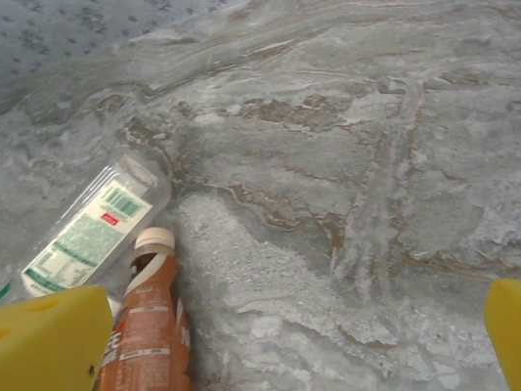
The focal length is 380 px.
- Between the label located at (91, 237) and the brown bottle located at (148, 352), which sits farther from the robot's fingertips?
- The label.
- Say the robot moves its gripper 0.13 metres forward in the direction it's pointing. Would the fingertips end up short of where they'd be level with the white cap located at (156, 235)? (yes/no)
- Yes.
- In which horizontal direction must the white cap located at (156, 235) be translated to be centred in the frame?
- Right.
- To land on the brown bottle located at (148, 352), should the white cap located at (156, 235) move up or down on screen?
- Down.
